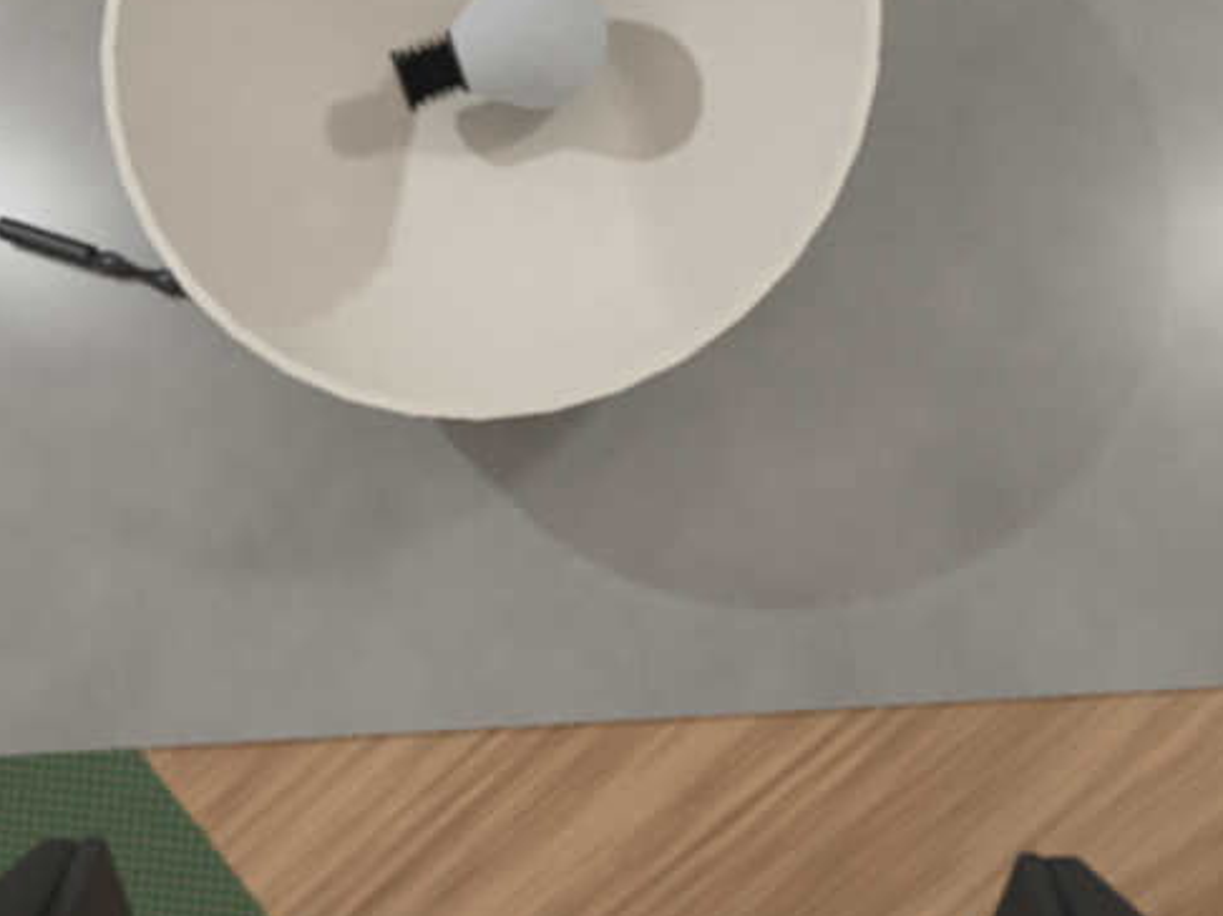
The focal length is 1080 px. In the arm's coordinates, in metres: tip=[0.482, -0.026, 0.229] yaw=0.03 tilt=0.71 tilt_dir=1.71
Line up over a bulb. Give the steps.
Bulb: pixel (514, 41)
Spot straight below the gripper: (629, 712)
Gap right in the picture ≈ -0.030 m
Gap up in the picture ≈ 0.170 m
Picture right, in the arm's axes = (cos(yaw), sin(yaw)) = (cos(0.03), sin(0.03)) = (1.000, 0.030)
Picture up, in the arm's axes = (-sin(yaw), cos(yaw)) = (-0.030, 1.000)
Move = gap right × picture right + gap up × picture up = -0.030 × (1.000, 0.030) + 0.170 × (-0.030, 1.000) = (-0.035, 0.169) m
Goal = tip + move = (0.482, -0.026) + (-0.035, 0.169) = (0.447, 0.143) m
Length of the move = √((-0.035)² + 0.169²) = 0.173 m
Lined up already (within 0.02 m)? 0.173 ≥ 0.02, so no
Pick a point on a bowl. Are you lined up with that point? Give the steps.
Bowl: pixel (466, 187)
Spot straight below the gripper: (629, 712)
Gap right in the picture ≈ -0.048 m
Gap up in the picture ≈ 0.146 m
Picture right, in the arm's axes = (cos(yaw), sin(yaw)) = (cos(0.03), sin(0.03)) = (1.000, 0.030)
Picture up, in the arm's axes = (-sin(yaw), cos(yaw)) = (-0.030, 1.000)
Move = gap right × picture right + gap up × picture up = -0.048 × (1.000, 0.030) + 0.146 × (-0.030, 1.000) = (-0.052, 0.145) m
Goal = tip + move = (0.482, -0.026) + (-0.052, 0.145) = (0.430, 0.119) m
Length of the move = √((-0.052)² + 0.145²) = 0.154 m
Lined up (within 0.02 m)? 0.154 ≥ 0.02, so no
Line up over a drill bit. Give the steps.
Drill bit: pixel (84, 255)
Spot straight below the gripper: (629, 712)
Gap right in the picture ≈ -0.157 m
Gap up in the picture ≈ 0.127 m
Picture right, in the arm's axes = (cos(yaw), sin(yaw)) = (cos(0.03), sin(0.03)) = (1.000, 0.030)
Picture up, in the arm's axes = (-sin(yaw), cos(yaw)) = (-0.030, 1.000)
Move = gap right × picture right + gap up × picture up = -0.157 × (1.000, 0.030) + 0.127 × (-0.030, 1.000) = (-0.161, 0.122) m
Goal = tip + move = (0.482, -0.026) + (-0.161, 0.122) = (0.321, 0.096) m
Length of the move = √((-0.161)² + 0.122²) = 0.202 m
Lined up already (within 0.02 m)? 0.202 ≥ 0.02, so no
